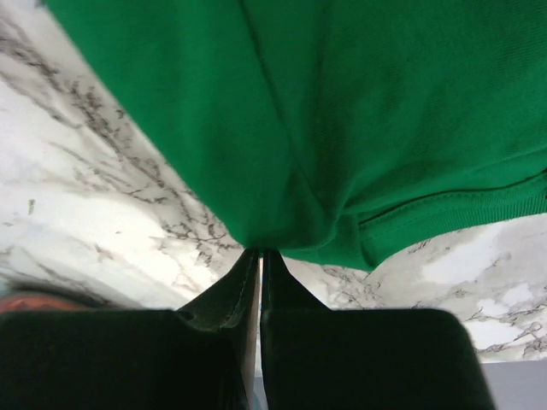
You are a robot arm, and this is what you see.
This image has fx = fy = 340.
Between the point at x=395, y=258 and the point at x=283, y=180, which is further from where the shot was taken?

The point at x=395, y=258.

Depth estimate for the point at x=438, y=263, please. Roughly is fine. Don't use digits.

Sixteen centimetres.

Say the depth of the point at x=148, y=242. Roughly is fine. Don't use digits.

Seventeen centimetres.

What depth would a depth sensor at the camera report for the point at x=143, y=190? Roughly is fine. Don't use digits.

Fourteen centimetres.

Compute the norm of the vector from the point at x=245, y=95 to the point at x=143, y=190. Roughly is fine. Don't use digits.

Seven centimetres.

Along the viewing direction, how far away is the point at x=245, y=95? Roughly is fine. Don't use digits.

Nine centimetres.

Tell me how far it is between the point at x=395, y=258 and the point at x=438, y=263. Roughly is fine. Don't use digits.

Two centimetres.

